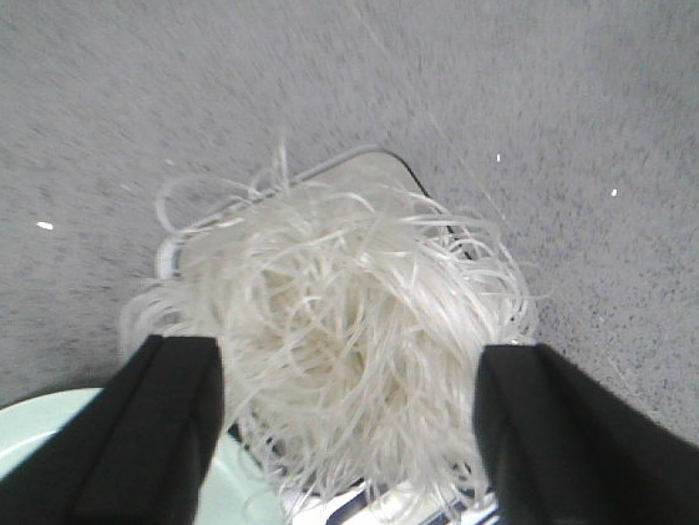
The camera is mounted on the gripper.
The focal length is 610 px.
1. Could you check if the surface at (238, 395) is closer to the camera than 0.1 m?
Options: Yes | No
No
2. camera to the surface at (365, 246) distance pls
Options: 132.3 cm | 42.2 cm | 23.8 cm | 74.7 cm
23.8 cm
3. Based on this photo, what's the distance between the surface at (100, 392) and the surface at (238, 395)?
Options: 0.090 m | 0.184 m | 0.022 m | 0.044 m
0.184 m
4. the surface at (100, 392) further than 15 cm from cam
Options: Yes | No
No
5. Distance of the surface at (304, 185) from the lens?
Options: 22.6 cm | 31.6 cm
31.6 cm
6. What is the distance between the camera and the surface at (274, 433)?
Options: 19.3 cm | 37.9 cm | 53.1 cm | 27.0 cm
27.0 cm
